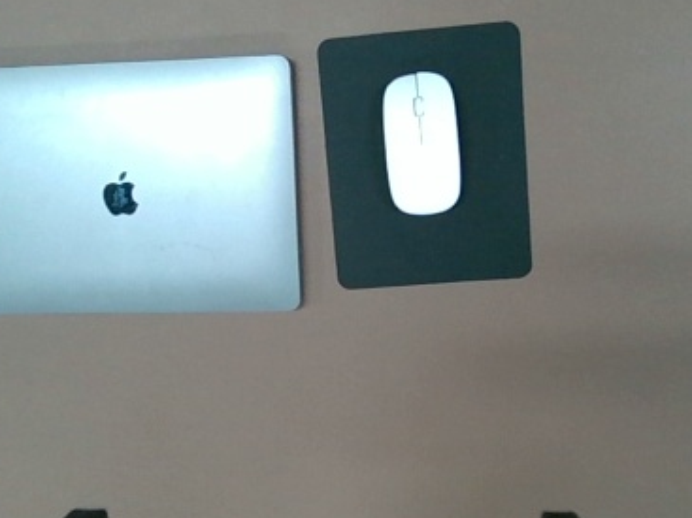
1. If the image were mistakenly rotated 180 degrees, which side of centre would the silver laptop land on, left or right?
A: right
B: left
A
2. Which way should the gripper drift, left or right, to steer clear of the silver laptop?
A: right
B: left
A
3. If the arm's fingers were set just wide enough for the white mouse, would they be too wide for the silver laptop?
A: yes
B: no
B
4. Would a sleeve tailored to the white mouse be too loose on the silver laptop?
A: no
B: yes
A
